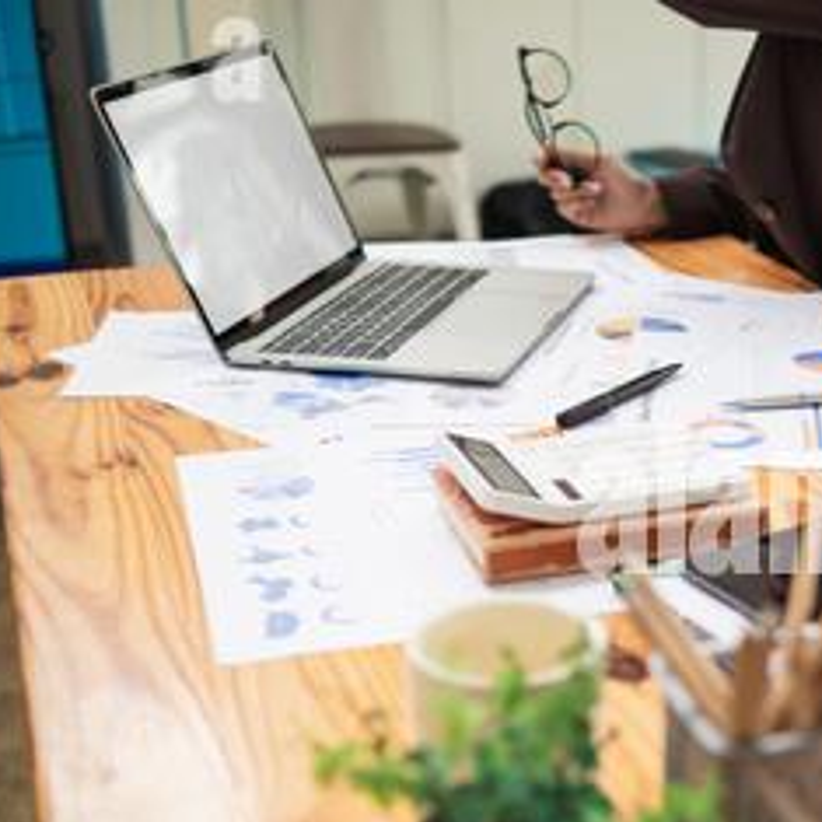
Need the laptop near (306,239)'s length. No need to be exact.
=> roughly 34 cm
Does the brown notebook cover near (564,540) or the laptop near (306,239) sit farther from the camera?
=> the laptop
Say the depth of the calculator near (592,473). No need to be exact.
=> roughly 132 cm
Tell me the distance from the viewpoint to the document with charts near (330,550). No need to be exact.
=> roughly 128 cm
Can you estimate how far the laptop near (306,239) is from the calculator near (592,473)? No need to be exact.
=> roughly 49 cm
